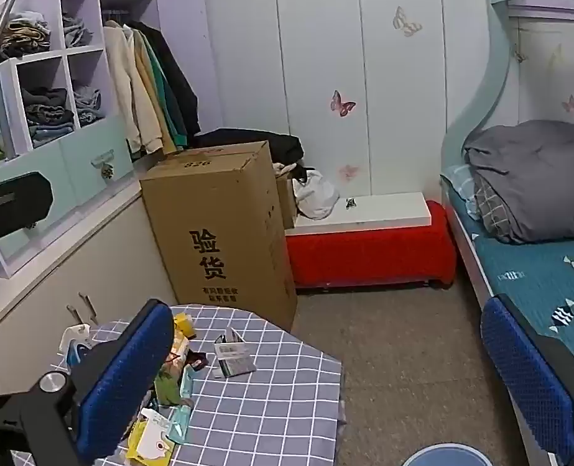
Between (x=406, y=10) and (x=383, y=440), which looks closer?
(x=383, y=440)

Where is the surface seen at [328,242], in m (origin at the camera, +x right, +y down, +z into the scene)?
(0.189, 0.041, 1.741)

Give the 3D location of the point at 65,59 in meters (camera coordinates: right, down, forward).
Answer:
(-0.800, -0.575, 1.084)

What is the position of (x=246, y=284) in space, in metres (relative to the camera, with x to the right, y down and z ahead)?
(-0.161, 0.206, 1.510)

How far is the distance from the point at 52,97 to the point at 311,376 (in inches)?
46.09

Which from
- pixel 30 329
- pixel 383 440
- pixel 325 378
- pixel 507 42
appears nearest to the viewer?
pixel 325 378

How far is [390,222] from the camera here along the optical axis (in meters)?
1.707

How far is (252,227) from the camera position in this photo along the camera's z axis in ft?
4.514

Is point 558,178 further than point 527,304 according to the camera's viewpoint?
Yes

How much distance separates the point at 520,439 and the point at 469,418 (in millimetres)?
206

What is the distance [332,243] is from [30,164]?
1279mm

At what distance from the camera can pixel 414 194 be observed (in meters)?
1.916

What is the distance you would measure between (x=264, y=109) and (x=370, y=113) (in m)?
0.538

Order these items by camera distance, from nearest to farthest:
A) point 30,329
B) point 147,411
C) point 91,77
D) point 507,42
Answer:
point 147,411
point 30,329
point 91,77
point 507,42

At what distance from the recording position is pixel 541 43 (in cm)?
141.2

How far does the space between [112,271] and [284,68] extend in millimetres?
1231

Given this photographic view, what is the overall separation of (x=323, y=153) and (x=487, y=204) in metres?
0.903

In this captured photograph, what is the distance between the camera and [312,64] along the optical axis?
5.667ft

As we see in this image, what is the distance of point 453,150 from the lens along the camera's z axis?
1765 millimetres

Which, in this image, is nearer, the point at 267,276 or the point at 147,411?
the point at 147,411

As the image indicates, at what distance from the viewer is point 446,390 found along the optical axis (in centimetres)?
125.1

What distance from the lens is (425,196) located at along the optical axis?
1.935m

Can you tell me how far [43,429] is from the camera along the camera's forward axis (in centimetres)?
6.0
